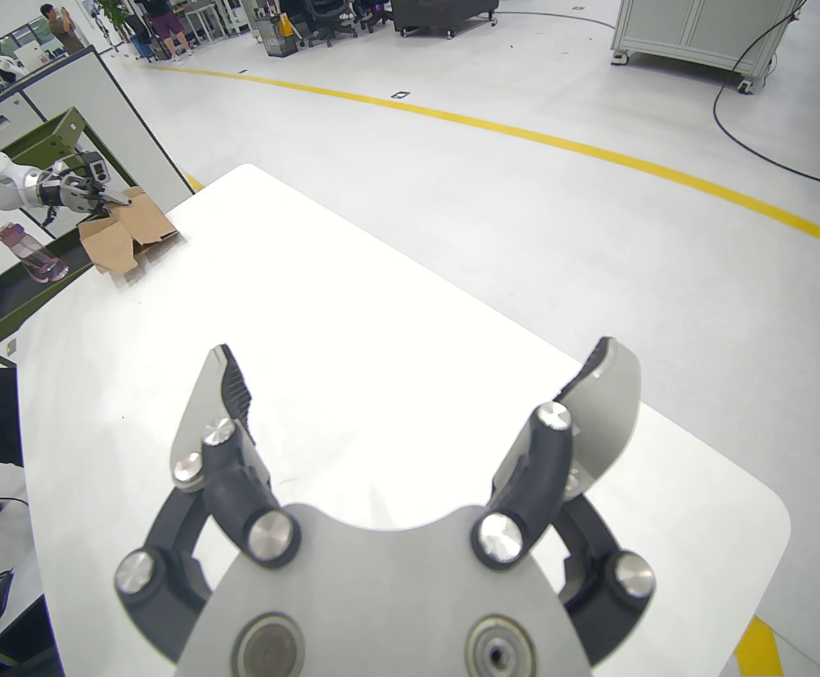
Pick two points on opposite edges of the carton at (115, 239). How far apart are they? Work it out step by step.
Real span ≈ 14.8 cm
Opposite edges: (90, 258), (158, 208)
Span in pixels = √((158 − 90)² + (258 − 208)²) = 84 px
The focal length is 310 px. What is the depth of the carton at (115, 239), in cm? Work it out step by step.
Distance from the camera = focal length × real span / span in pixels = 310 × 14.8 / 84 = 54.6 cm
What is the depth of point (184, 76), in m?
3.138
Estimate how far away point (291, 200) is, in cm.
56.6
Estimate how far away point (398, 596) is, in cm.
5.0
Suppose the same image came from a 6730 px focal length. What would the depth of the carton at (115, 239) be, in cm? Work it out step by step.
Distance from the camera = focal length × real span / span in pixels = 6730 × 14.8 / 84 = 1185.8 cm
